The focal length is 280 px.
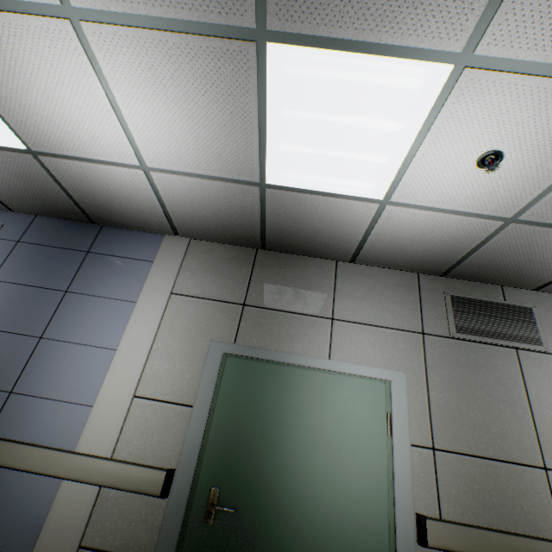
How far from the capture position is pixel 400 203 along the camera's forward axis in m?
2.23

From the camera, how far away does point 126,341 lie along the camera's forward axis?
2613mm

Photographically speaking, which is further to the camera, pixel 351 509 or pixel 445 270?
pixel 445 270

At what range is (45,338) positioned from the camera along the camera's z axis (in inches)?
103

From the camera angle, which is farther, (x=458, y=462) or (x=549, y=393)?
(x=549, y=393)

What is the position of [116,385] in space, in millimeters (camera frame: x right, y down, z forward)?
(-1406, 964, 2439)

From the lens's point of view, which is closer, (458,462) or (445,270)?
(458,462)

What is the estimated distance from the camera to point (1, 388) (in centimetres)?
242

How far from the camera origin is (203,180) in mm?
2336

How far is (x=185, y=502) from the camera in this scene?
6.86ft

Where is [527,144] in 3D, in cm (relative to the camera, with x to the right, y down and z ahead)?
(151, -79, 165)

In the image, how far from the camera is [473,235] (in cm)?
242

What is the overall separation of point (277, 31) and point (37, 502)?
350cm

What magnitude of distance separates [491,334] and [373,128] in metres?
2.42

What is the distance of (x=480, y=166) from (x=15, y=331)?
162 inches

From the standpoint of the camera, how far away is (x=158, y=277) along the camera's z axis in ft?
9.62

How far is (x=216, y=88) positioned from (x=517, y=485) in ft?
12.1

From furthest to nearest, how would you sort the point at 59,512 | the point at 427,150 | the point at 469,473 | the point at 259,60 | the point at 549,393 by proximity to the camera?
1. the point at 549,393
2. the point at 469,473
3. the point at 59,512
4. the point at 427,150
5. the point at 259,60

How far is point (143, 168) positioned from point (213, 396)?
2.06 metres

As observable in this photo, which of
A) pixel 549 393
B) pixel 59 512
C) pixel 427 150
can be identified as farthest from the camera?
pixel 549 393

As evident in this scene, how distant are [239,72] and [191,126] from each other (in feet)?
1.71

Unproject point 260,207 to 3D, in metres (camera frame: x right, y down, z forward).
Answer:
(-0.15, -0.63, 2.52)

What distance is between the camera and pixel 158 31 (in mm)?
1438
